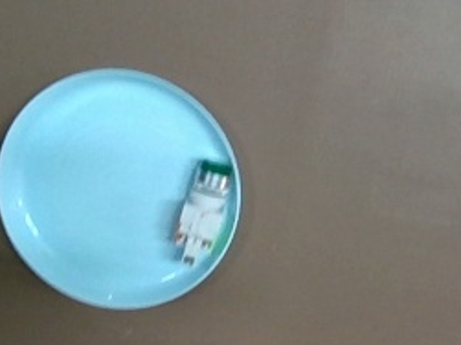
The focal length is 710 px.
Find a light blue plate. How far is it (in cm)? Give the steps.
Location: (105, 151)
Endpoints: (118, 70), (118, 307)
Size in pixels = 307 - 70 = 237 px
Real size: about 18.4 cm
Distance = focal length * real size / size in pixels = 710 * 18.4 / 237 = 55.1 cm
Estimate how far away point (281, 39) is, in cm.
53.7
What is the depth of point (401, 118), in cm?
55.5
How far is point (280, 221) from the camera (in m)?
0.572
